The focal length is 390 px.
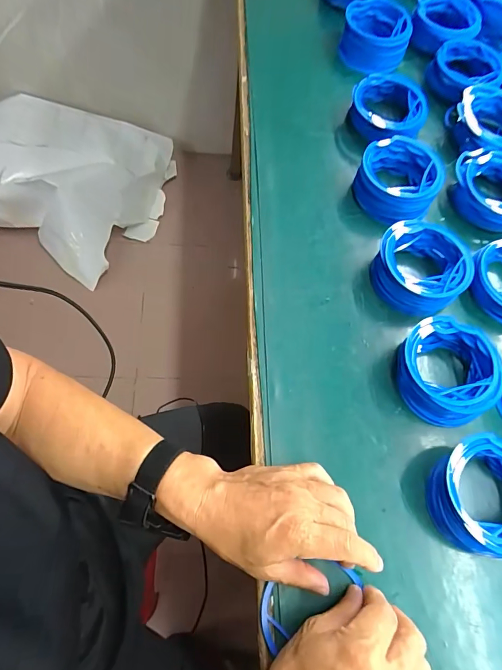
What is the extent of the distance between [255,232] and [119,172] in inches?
41.00

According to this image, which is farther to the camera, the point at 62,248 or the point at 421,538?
the point at 62,248

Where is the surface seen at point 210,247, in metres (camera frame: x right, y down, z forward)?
(-0.150, -0.310, 1.445)

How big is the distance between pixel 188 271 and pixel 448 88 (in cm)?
98.3

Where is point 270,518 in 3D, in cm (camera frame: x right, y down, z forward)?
(1.5, 14.3, 28.7)

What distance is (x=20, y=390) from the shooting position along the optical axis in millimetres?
313

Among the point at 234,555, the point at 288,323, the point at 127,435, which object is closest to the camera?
the point at 234,555

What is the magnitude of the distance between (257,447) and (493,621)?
9.99 inches

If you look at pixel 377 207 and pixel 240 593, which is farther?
pixel 240 593

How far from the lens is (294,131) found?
58.1 cm

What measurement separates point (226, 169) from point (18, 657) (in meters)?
1.498

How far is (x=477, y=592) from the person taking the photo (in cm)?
33.1

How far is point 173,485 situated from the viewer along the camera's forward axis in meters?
0.305

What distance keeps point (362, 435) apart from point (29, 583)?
0.313 metres

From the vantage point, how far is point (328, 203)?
510mm

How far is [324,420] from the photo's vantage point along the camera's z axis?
0.390m

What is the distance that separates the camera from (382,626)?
25.9 centimetres

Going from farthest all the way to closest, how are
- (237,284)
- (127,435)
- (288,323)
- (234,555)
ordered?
(237,284) → (288,323) → (127,435) → (234,555)

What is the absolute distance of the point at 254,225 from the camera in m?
0.475

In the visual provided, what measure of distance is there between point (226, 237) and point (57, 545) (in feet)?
4.197

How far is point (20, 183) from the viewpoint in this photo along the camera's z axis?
116.9 cm

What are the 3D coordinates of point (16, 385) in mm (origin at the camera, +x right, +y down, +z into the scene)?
(-195, 43, 309)
